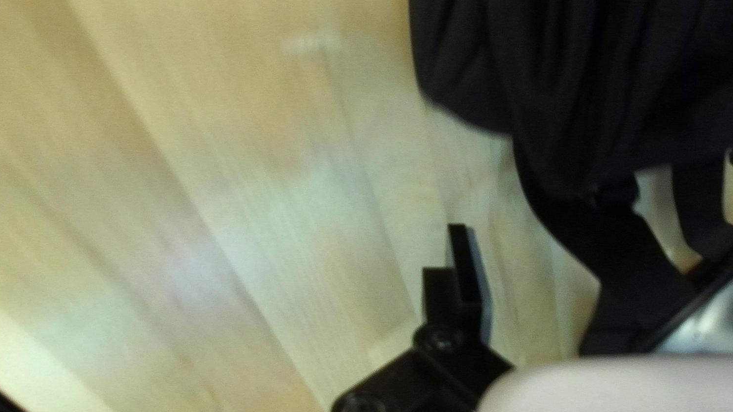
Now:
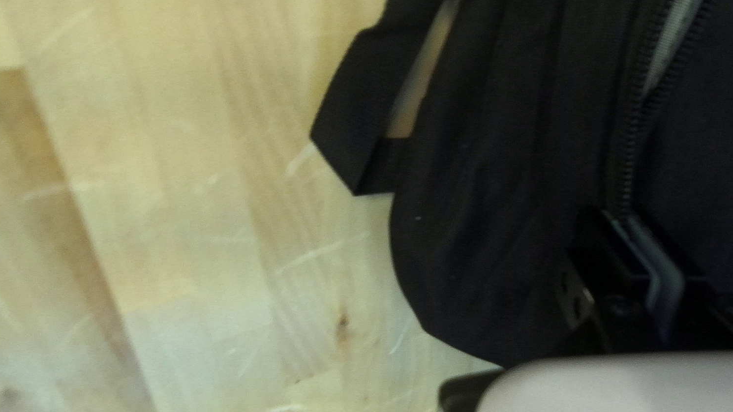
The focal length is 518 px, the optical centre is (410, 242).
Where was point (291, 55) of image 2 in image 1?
out of view
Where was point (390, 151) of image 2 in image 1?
out of view
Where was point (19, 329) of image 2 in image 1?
out of view
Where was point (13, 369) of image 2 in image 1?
out of view
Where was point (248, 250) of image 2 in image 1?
out of view
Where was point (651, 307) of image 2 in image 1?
on the gripper
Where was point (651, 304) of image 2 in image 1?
on the gripper
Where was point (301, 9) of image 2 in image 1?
out of view
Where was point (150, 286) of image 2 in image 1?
out of view
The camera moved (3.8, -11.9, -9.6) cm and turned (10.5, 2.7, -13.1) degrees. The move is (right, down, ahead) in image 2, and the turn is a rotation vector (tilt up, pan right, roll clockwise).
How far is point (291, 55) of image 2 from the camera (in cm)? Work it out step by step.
In image 1: out of view, so can't triangulate
Estimated depth ≈ 19.0 cm
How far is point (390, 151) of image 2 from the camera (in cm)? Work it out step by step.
In image 1: out of view, so can't triangulate
Estimated depth ≈ 21.6 cm
